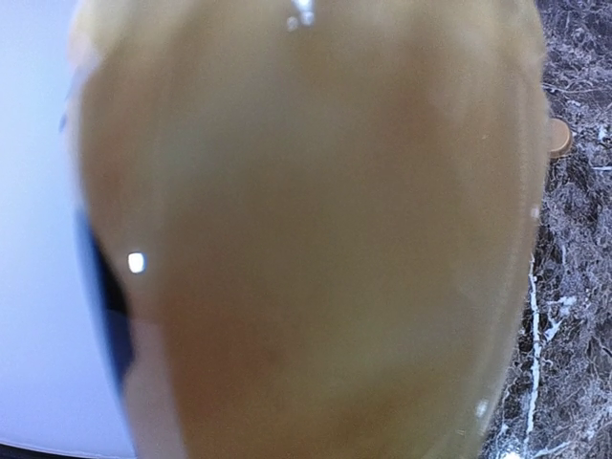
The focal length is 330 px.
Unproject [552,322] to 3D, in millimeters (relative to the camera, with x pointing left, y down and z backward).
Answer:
(-219, 79, -216)

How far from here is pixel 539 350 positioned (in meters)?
0.22

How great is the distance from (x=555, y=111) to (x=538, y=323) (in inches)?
8.43

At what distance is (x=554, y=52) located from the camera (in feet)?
0.84

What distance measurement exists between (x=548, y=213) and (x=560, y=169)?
0.151ft

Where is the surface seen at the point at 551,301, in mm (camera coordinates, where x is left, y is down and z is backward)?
(-220, 62, -222)

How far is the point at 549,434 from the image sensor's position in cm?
18.1

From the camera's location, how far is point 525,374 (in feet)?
0.72

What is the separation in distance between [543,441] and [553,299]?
0.410 ft

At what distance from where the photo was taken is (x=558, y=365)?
0.20 m

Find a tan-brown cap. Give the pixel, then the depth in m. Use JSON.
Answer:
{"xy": [559, 137], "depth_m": 0.237}

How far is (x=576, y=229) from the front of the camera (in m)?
0.22

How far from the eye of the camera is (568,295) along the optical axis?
0.21 m

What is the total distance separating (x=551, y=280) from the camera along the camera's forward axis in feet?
0.75
